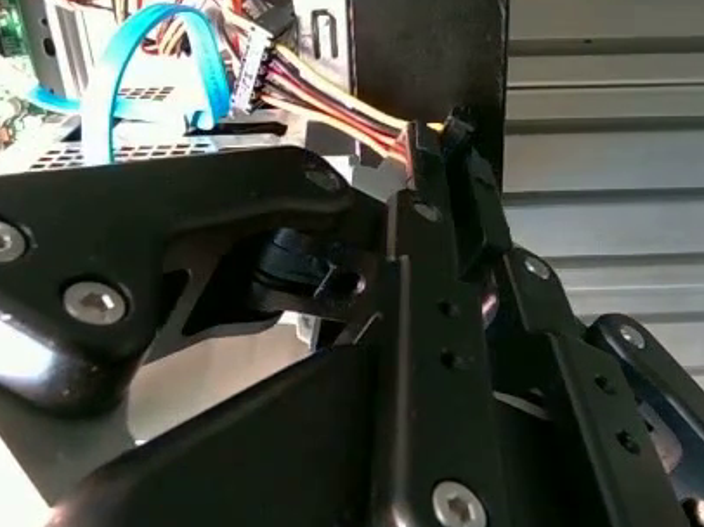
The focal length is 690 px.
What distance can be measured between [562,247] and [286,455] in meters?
0.33

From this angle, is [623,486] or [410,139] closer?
[623,486]

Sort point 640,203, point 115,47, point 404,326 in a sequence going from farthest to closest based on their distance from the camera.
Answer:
1. point 640,203
2. point 115,47
3. point 404,326

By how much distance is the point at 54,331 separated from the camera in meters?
0.07

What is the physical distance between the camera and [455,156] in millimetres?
152

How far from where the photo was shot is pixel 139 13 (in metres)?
0.18

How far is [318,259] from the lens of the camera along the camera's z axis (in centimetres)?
12.1

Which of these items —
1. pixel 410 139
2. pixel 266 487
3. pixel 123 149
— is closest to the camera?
pixel 266 487

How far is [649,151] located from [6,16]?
314 mm

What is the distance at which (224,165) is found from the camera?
0.11 metres

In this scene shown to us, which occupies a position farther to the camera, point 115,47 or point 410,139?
point 115,47

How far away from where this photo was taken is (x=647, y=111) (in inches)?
13.19

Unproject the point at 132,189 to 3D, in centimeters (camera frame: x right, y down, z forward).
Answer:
(-3.0, -1.0, 9.5)

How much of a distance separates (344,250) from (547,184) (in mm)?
260

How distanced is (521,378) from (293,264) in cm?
4.3

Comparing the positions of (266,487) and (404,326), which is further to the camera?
(404,326)

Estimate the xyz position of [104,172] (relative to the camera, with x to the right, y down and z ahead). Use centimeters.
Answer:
(-3.4, -1.3, 9.5)

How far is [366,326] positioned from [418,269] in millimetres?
12

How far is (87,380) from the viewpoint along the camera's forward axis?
0.07m

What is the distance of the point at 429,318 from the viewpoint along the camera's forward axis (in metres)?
0.09

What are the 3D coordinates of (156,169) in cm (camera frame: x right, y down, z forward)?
(-2.8, -1.4, 10.1)

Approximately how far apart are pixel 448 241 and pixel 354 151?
0.205ft

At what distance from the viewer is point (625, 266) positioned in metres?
0.38
